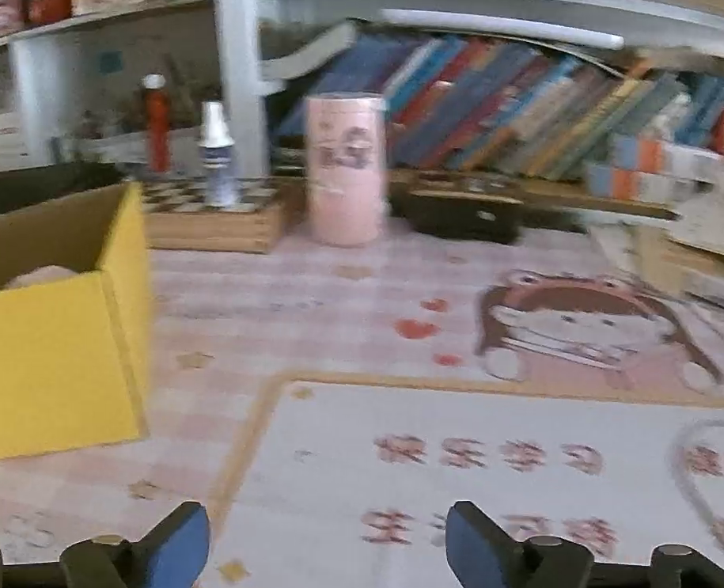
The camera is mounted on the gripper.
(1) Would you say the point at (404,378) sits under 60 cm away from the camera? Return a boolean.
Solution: true
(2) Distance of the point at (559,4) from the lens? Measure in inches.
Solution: Around 29.9 in.
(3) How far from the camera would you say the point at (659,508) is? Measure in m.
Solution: Estimated at 0.292 m.
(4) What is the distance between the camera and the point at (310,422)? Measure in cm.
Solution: Looks like 37.1 cm.
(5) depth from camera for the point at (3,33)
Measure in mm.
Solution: It's 789 mm away.
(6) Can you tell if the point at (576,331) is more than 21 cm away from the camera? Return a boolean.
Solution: true
